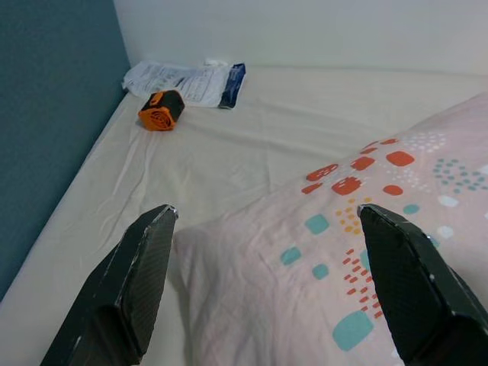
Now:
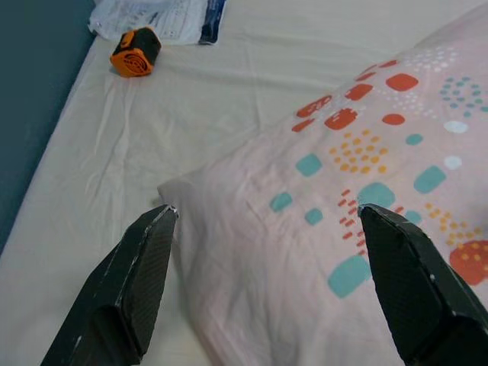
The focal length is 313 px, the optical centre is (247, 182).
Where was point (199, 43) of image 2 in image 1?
[218, 107]
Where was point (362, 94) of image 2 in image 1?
[365, 166]
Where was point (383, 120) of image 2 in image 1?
[384, 189]
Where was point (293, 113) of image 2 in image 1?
[303, 177]
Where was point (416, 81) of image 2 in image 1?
[412, 159]
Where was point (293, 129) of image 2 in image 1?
[302, 190]
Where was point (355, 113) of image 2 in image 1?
[359, 181]
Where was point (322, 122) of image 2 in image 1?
[329, 187]
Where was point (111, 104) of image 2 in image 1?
[133, 154]
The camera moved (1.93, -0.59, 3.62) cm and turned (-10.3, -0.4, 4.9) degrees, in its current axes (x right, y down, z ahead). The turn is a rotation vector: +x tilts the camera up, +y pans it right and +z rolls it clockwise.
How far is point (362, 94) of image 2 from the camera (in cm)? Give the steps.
Match in image 1: (365, 166)
Lens distortion: small
Without the rotation = (365, 166) rotated by (10.3, 0.4, -4.9) degrees = (367, 98)
Shift in x = 367 - 362 = 5 px, too small to triangulate
Depth ≈ 34.6 cm
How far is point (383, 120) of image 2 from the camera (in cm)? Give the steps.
Match in image 1: (384, 189)
Lens distortion: small
Without the rotation = (384, 189) rotated by (10.3, 0.4, -4.9) degrees = (386, 120)
Shift in x = 386 - 383 = 3 px, too small to triangulate
Depth ≈ 31.2 cm
